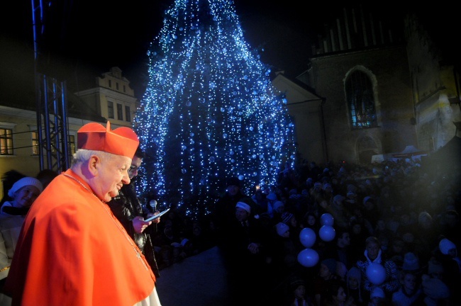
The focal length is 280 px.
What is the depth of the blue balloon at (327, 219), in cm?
593.0
